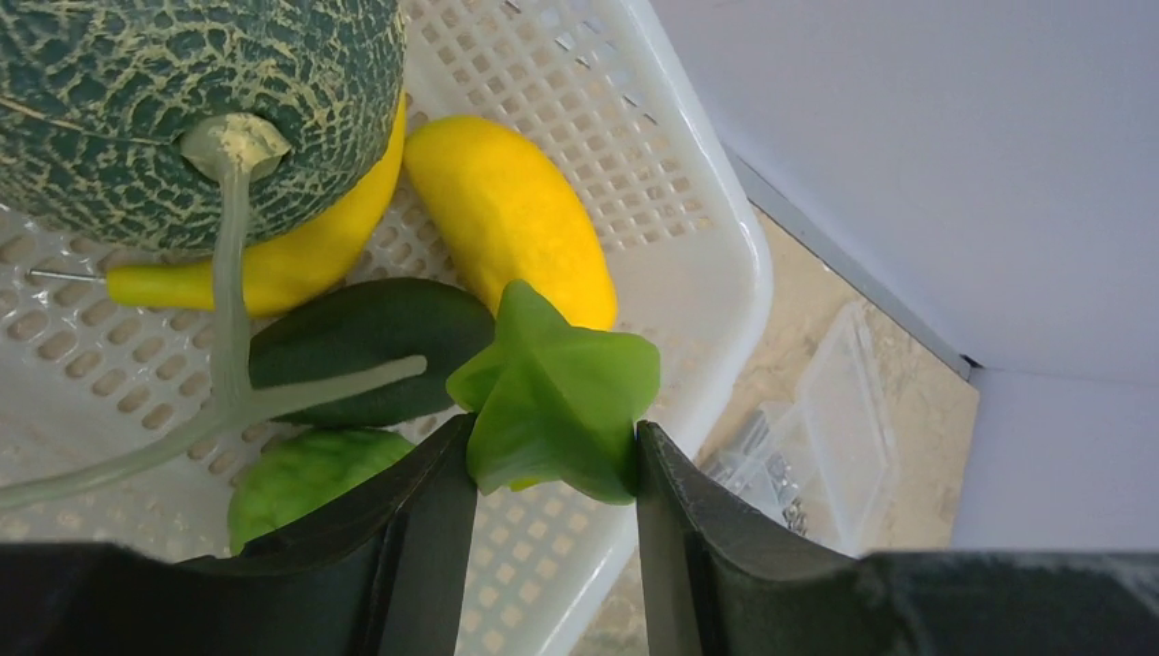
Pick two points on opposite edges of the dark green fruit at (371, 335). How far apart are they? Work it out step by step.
Physical span: about 5.3 cm
Edge pixels: (370, 281), (374, 425)
Apparent span = sqrt((374 - 370)^2 + (425 - 281)^2) = 144 px
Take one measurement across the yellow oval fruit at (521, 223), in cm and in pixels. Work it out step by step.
Physical span: about 6.0 cm
Edge pixels: (453, 260), (576, 195)
Apparent span = sqrt((576 - 453)^2 + (260 - 195)^2) = 139 px
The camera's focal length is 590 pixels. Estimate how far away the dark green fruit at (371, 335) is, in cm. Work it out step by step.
Distance = focal length * physical span / apparent span = 590 * 5.3 / 144 = 21.7 cm
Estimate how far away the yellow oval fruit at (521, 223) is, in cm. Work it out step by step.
Distance = focal length * physical span / apparent span = 590 * 6.0 / 139 = 25.5 cm
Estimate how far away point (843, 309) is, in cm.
51.5
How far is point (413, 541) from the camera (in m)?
0.089
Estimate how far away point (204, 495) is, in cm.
22.7
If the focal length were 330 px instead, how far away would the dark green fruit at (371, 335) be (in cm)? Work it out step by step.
Distance = focal length * physical span / apparent span = 330 * 5.3 / 144 = 12.1 cm
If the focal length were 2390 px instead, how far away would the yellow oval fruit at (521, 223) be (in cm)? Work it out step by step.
Distance = focal length * physical span / apparent span = 2390 * 6.0 / 139 = 103.2 cm
